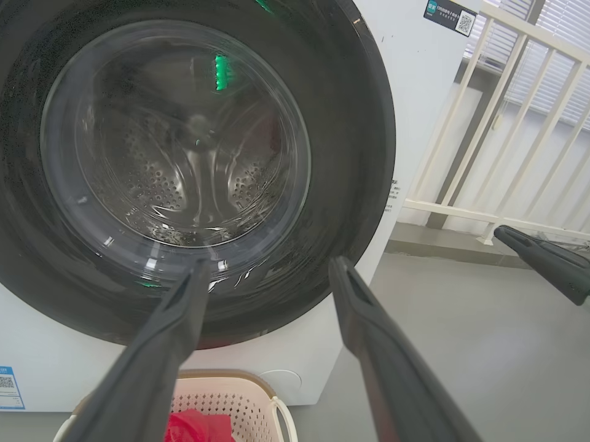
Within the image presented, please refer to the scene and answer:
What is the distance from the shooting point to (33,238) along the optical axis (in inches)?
13.09

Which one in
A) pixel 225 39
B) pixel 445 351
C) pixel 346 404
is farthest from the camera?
pixel 445 351

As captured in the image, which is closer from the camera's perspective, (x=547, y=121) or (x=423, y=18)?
(x=423, y=18)

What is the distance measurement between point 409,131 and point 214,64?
0.240m

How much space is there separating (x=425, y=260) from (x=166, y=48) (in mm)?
1498

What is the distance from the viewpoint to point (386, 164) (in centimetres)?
36.0

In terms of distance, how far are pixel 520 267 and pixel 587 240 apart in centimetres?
44.0

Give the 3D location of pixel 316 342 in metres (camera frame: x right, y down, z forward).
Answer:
(0.036, 0.198, 0.479)

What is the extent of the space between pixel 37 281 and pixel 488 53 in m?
1.713

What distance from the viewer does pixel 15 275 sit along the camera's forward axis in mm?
322

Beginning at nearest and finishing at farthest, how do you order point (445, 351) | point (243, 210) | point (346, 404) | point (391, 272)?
point (243, 210) < point (346, 404) < point (445, 351) < point (391, 272)

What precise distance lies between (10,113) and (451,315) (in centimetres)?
133.3

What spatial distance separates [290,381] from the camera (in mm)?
516

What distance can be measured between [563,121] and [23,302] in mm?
2123

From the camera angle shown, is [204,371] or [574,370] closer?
[204,371]

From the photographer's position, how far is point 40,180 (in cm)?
32.2

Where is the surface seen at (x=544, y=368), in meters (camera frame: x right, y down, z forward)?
(0.884, 0.520, 1.032)

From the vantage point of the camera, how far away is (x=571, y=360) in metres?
1.121

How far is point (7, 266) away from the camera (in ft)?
1.039

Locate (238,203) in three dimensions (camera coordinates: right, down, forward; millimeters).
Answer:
(-81, -25, 430)

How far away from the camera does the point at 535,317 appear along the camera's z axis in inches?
53.14

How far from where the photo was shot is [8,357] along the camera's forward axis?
1.284 feet

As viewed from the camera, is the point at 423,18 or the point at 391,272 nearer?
the point at 423,18
